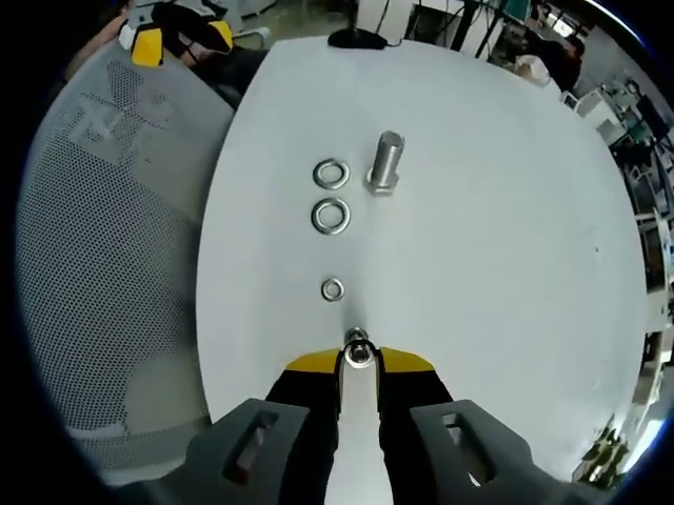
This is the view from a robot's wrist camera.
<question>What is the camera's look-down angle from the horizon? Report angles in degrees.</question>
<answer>76 degrees</answer>
